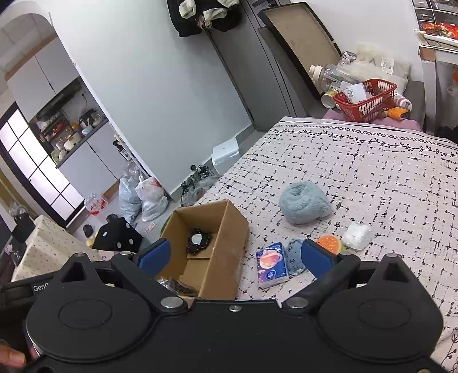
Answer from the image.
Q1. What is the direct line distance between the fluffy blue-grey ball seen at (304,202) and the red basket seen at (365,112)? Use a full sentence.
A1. In the real scene, the fluffy blue-grey ball seen at (304,202) and the red basket seen at (365,112) are separated by 38.0 centimetres, point to point.

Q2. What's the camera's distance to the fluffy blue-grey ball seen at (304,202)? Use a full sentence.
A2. Along the camera's viewing axis, the fluffy blue-grey ball seen at (304,202) is 35.0 centimetres out.

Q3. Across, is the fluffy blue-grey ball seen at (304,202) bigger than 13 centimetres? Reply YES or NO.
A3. NO

